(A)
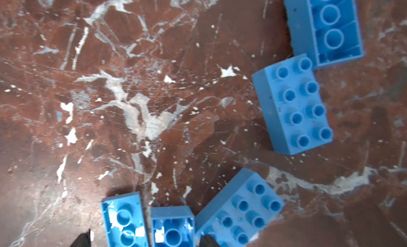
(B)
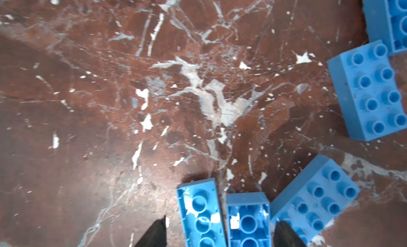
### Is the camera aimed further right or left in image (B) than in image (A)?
left

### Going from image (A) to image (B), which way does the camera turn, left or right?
left

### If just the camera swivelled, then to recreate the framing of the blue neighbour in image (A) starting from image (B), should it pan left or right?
right

